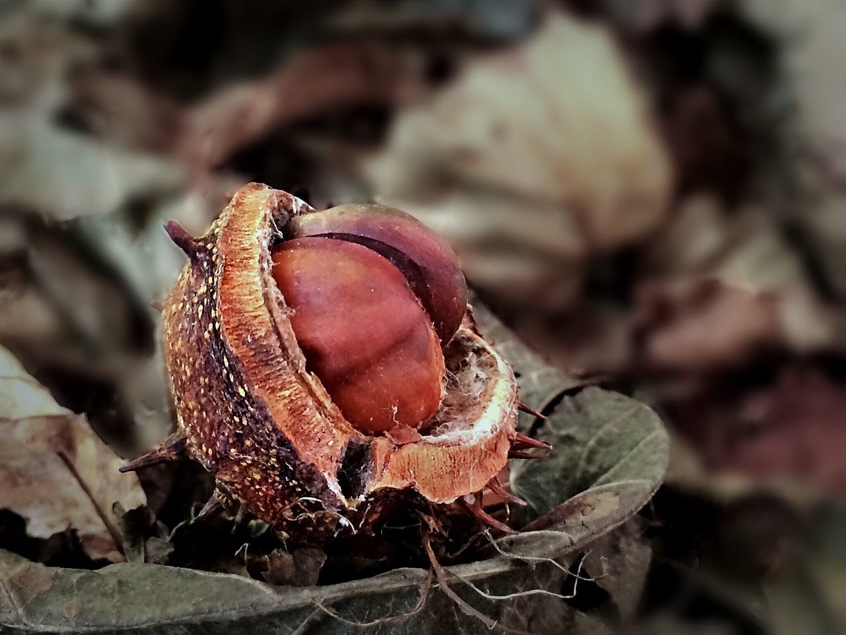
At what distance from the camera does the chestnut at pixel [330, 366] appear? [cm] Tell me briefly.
About 13.9 cm from the camera.
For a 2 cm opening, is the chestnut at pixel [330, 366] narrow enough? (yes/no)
No
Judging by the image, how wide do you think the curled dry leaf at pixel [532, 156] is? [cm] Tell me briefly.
Around 5.1 cm across.
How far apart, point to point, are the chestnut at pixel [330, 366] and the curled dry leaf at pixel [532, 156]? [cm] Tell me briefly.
It's about 9.1 cm.
